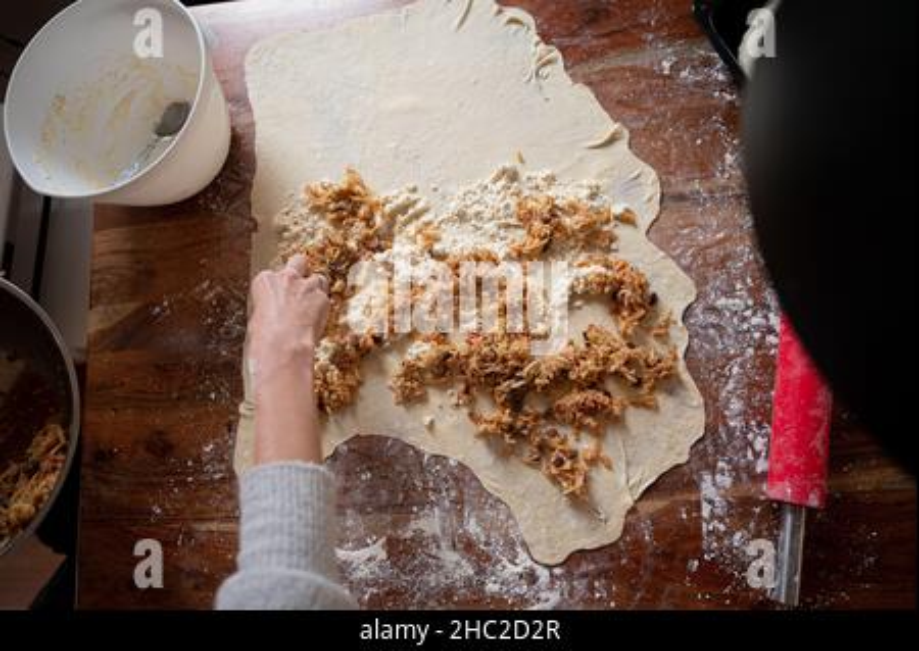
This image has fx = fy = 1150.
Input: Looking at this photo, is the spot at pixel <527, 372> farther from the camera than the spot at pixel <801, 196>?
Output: Yes.
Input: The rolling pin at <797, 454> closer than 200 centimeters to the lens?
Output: Yes.
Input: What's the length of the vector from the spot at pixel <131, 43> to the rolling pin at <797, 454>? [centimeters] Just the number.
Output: 89
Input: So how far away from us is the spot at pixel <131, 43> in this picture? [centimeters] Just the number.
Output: 137
